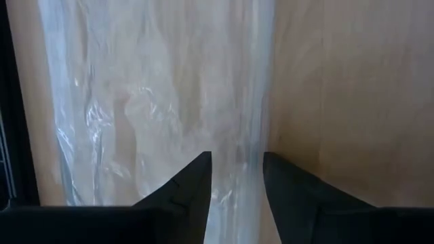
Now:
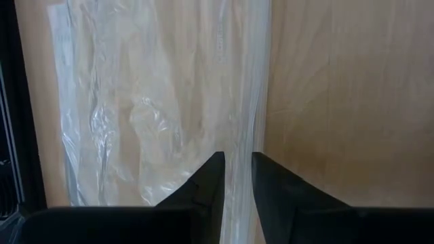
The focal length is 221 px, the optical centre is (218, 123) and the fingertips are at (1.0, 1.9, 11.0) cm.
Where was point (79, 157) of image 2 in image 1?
[73, 152]
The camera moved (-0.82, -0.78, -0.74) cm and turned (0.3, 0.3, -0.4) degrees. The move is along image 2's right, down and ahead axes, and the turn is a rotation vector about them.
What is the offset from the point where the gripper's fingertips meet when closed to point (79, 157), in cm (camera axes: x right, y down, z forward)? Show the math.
Match in image 1: (73, 152)
Lens distortion: small
With the camera's turn undone = (73, 152) rotated by (-0.3, -0.3, 0.4) degrees = (71, 152)
Disparity in x = 71 - 79 = -8 px, too small to triangulate
Estimated depth ≈ 20.1 cm
Right of the camera ≈ -12.9 cm
Down from the camera ≈ 3.1 cm
From the fingertips = (right, down, depth) - fingertips = (-12.9, 3.1, 20.1) - (1.0, 1.9, 11.0) = (-13.9, 1.2, 9.1) cm
Would closing now pinch that exact spot? no
